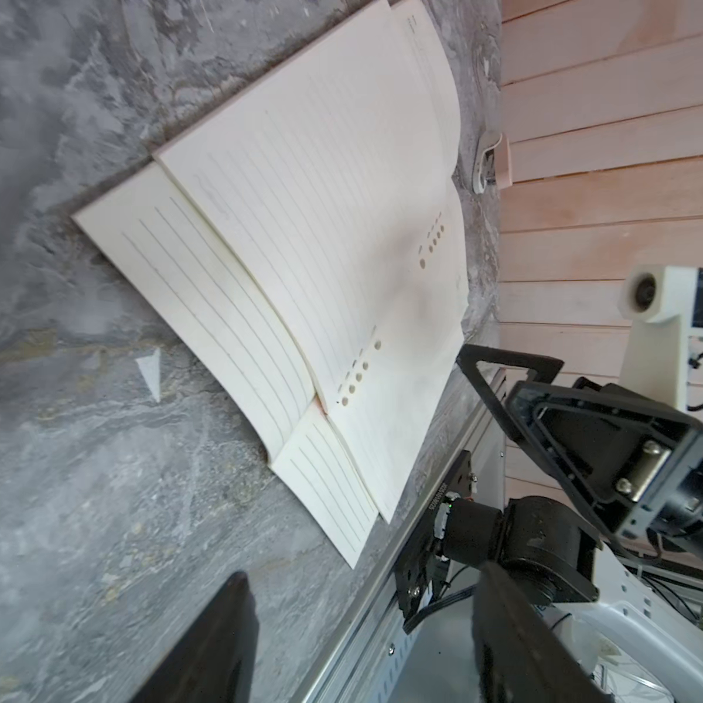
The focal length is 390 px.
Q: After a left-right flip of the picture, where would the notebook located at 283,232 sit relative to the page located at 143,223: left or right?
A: left
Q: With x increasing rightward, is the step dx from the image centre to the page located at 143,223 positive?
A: no
